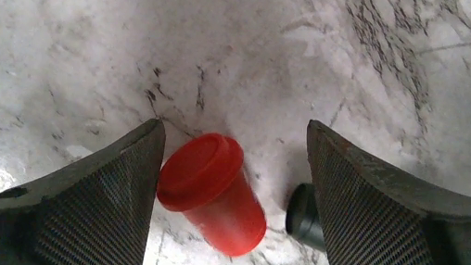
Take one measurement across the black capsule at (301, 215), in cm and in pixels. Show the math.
Real span ≈ 2.4 cm
Edges: (296, 187), (307, 245)
Apparent span = √((307 − 296)² + (245 − 187)²) = 59 px
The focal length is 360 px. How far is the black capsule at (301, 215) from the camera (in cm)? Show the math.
Distance = focal length × real span ÷ apparent span = 360 × 2.4 ÷ 59 = 14.6 cm
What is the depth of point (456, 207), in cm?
6.5
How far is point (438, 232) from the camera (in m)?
0.054
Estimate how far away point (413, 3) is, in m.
0.177
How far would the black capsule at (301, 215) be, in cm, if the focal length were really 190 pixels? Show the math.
Distance = focal length × real span ÷ apparent span = 190 × 2.4 ÷ 59 = 7.7 cm
